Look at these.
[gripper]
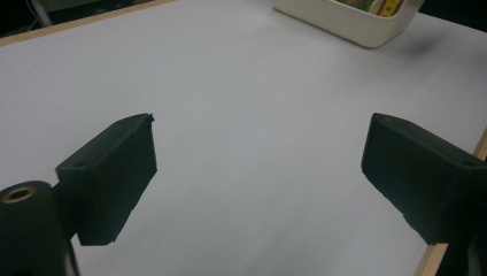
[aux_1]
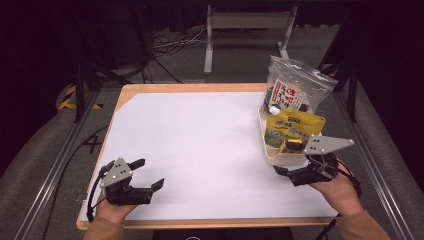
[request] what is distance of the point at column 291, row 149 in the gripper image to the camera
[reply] About 237 mm
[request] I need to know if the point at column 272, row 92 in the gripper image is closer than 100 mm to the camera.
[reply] No
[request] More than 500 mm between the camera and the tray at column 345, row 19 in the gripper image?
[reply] No
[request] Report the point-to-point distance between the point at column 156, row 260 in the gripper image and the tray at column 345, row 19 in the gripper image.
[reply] About 397 mm
